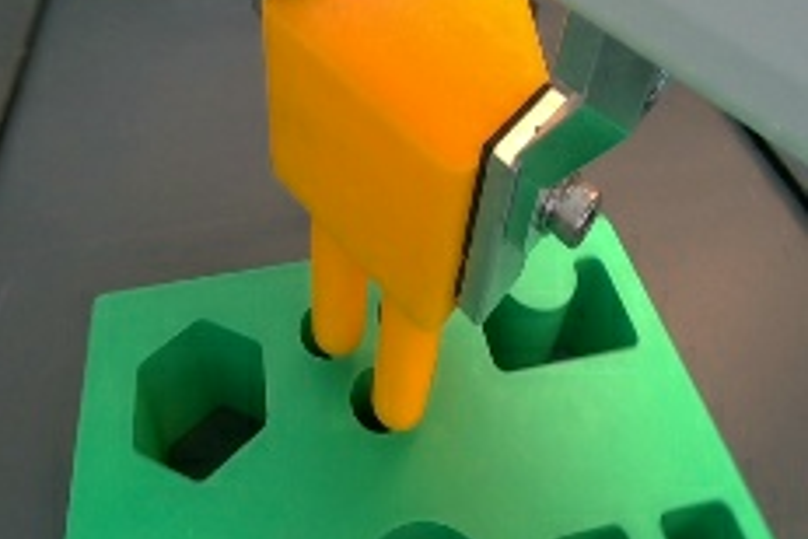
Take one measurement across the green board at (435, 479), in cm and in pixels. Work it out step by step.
Real size ≈ 23.1 cm
Edges: (75, 479), (739, 479)
Size in the image = 739 - 75 = 664 px
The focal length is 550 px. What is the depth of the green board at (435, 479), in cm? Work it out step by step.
Distance from the camera = focal length · real size / size in the image = 550 · 23.1 / 664 = 19.1 cm
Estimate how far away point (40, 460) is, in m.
0.244
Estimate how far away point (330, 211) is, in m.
0.153
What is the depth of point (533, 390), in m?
0.208
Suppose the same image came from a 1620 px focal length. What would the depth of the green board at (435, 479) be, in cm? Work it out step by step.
Distance from the camera = focal length · real size / size in the image = 1620 · 23.1 / 664 = 56.4 cm
